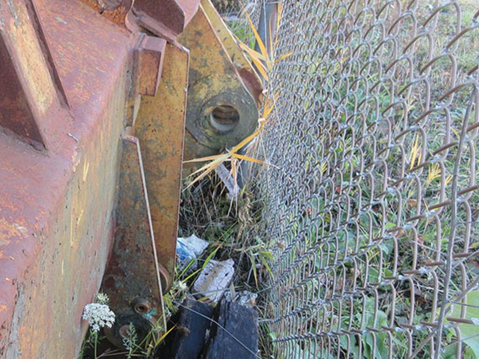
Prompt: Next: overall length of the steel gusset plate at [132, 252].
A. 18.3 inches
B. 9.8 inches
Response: A

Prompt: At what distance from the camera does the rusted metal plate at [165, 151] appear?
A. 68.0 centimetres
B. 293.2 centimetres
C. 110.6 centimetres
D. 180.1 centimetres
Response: D

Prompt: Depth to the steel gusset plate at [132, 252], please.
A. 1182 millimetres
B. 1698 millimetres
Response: B

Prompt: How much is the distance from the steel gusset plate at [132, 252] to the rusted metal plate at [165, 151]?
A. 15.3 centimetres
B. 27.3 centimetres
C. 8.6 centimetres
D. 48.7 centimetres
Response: B

